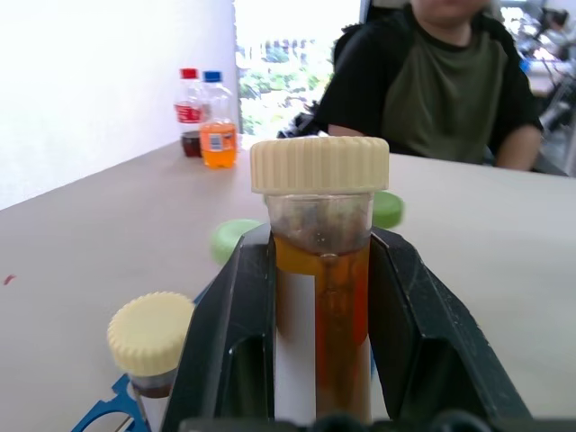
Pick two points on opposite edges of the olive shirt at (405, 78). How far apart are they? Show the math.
Physical span ~ 50.6 cm
Opposite edges: (335, 69), (533, 96)
Span in pixels = sqrt((533 - 335)**2 + (96 - 69)**2) = 200 px
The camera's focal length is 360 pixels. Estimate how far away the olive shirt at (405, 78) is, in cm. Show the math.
Depth = focal length * physical span / span in pixels = 360 * 50.6 / 200 = 91.1 cm
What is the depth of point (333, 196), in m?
0.074
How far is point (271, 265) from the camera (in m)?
0.075
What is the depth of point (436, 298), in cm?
6.5
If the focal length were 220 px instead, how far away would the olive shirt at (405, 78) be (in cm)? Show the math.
Depth = focal length * physical span / span in pixels = 220 * 50.6 / 200 = 55.7 cm
